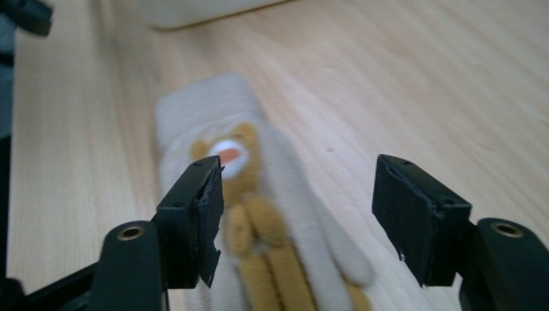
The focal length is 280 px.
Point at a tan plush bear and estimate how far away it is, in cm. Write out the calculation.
Location: (271, 270)
Endpoints: (226, 234), (282, 215)
Size in the image = sqrt((282 - 226)**2 + (234 - 215)**2) = 59 px
Real size ~ 3.3 cm
Distance from the camera = focal length * real size / size in the image = 280 * 3.3 / 59 = 15.7 cm
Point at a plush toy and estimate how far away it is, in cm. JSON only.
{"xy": [294, 267], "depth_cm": 15.2}
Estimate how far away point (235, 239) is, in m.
0.15
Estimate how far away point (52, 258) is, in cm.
18.3
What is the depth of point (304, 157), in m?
0.22
